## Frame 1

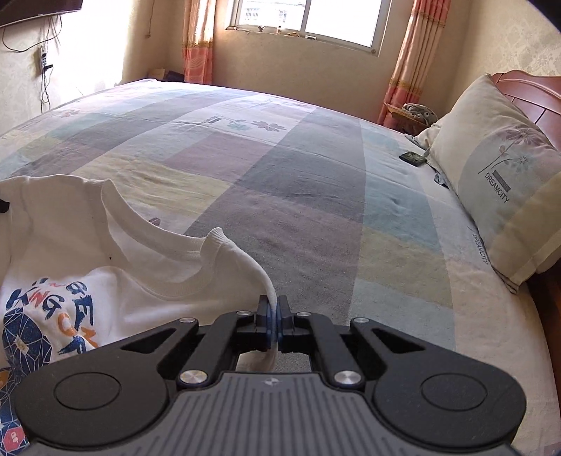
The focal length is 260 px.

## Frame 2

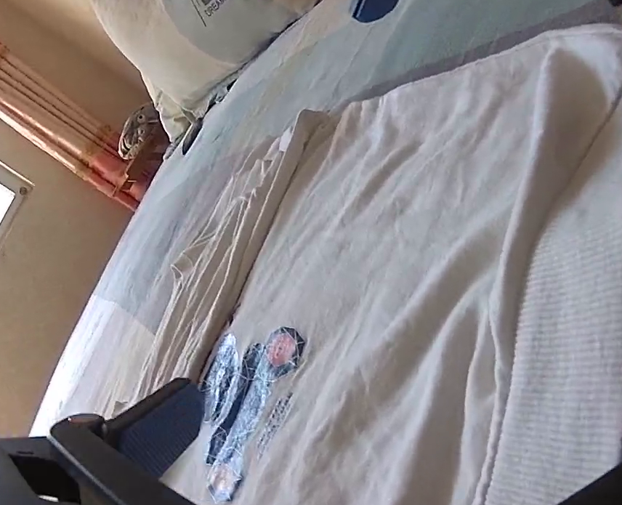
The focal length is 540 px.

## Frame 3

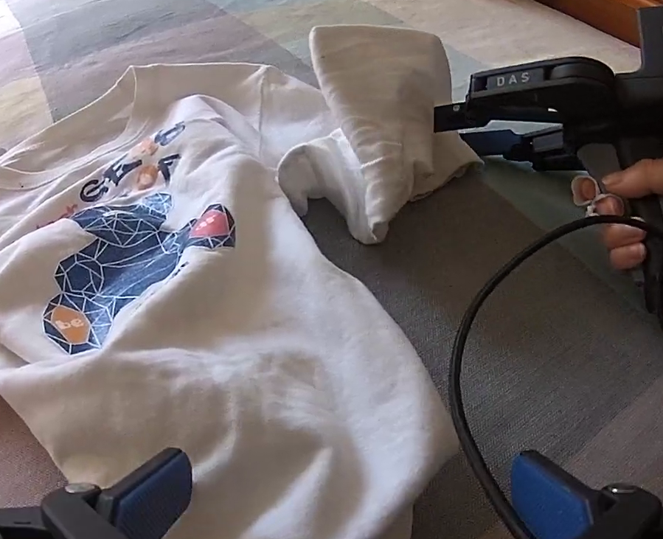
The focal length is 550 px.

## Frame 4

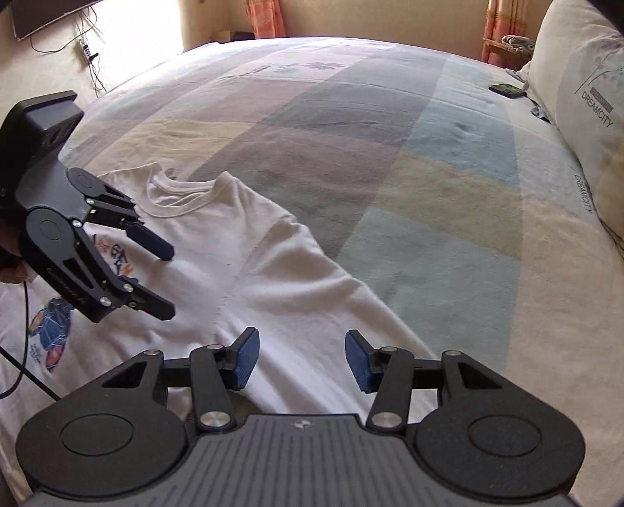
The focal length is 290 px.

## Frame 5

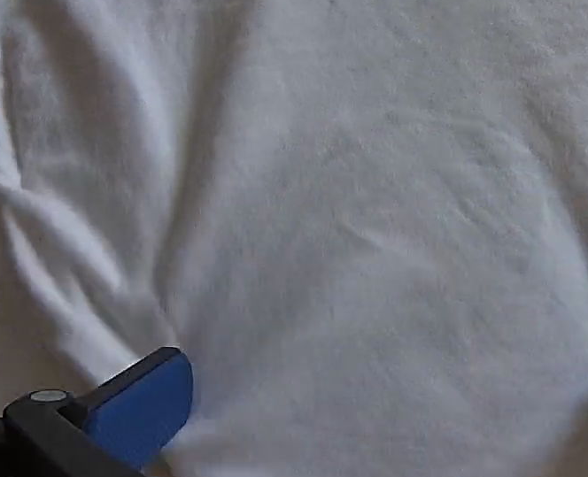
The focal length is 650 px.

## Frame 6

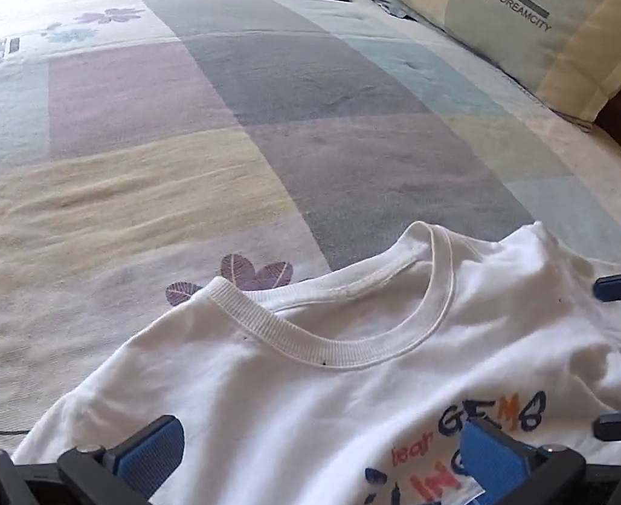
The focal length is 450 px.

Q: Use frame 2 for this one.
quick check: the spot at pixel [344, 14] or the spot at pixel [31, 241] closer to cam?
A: The spot at pixel [344, 14] sits closer.
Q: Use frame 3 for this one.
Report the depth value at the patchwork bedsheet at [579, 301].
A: Depth: 29.1 cm.
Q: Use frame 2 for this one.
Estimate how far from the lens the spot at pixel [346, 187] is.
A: It's roughly 33.4 cm from the lens.
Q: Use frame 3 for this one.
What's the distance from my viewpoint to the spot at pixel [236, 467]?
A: 15.1 cm.
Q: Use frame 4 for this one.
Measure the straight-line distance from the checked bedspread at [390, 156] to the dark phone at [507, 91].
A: About 61.1 cm.
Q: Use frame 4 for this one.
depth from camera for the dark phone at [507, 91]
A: I'd say 54.1 cm.
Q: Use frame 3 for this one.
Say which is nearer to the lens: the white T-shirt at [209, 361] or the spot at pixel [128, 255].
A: The closer one is the white T-shirt at [209, 361].
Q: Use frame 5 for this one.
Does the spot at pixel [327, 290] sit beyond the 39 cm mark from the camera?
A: No
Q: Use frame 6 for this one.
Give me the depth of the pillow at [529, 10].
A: Its depth is about 62.4 cm.
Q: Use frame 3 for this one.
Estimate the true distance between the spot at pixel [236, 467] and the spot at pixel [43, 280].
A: It's about 14.3 cm.
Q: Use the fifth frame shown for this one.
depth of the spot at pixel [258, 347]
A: 15.9 cm.
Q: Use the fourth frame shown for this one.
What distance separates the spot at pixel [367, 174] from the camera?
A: 32.0 cm or so.
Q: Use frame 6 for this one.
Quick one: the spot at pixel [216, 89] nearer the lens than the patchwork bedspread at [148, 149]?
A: No
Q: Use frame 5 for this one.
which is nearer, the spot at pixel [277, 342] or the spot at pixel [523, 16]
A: The spot at pixel [277, 342], I think.
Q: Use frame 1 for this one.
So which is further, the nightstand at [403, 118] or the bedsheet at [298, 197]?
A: My answer is the nightstand.
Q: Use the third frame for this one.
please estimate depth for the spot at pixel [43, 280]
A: Its depth is about 23.1 cm.
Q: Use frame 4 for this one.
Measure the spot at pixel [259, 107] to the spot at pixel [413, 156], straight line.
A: Around 30.9 cm, point to point.
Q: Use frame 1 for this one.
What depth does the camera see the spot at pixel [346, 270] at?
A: About 34.5 cm.
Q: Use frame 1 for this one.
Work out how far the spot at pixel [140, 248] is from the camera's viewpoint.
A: Approximately 19.5 cm.
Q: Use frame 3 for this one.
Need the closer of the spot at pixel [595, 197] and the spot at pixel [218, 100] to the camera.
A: It looks like the spot at pixel [595, 197] is nearer.
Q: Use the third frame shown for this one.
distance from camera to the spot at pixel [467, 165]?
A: It's about 37.0 cm away.
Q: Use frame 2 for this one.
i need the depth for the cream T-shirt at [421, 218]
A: Approximately 24.5 cm.
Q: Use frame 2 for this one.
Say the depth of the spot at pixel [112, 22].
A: It's about 110.0 cm away.
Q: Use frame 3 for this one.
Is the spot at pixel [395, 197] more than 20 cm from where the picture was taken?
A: Yes
